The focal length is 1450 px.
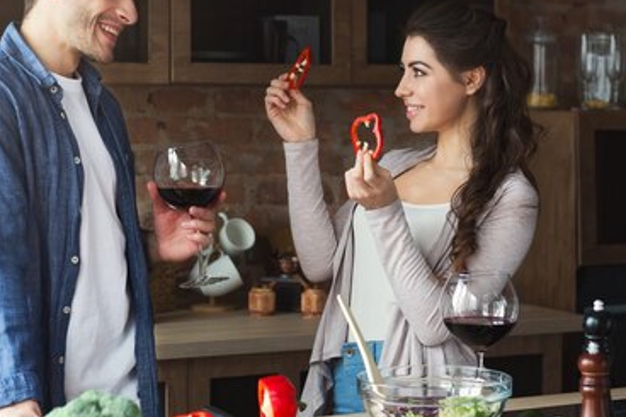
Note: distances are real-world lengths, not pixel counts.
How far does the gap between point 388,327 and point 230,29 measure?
140 cm

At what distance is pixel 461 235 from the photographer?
319 centimetres

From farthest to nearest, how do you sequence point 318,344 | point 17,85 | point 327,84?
point 327,84, point 318,344, point 17,85

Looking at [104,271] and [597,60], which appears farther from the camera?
[597,60]

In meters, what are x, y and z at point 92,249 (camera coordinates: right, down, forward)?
(-0.44, 0.08, 2.87)

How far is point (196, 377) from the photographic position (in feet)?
12.4

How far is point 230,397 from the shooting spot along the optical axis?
3847 millimetres

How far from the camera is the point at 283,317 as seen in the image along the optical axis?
165 inches

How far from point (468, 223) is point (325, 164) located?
160 centimetres

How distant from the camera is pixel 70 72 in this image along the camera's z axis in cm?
297

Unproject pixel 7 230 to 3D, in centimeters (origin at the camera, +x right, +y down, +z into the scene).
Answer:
(-56, 4, 263)

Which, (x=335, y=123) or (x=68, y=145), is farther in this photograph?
(x=335, y=123)

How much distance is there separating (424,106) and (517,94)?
23cm

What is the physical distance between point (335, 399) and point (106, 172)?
793mm

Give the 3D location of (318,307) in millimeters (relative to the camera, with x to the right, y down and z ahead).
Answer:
(17, 286, 4206)

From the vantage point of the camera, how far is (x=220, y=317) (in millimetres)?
4179

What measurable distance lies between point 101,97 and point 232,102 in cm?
158

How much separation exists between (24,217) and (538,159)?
236cm

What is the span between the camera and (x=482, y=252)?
10.4 ft

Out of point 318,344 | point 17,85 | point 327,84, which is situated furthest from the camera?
point 327,84

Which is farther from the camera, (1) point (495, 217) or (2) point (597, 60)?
(2) point (597, 60)

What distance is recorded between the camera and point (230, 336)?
151 inches

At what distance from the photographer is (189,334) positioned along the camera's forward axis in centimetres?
384
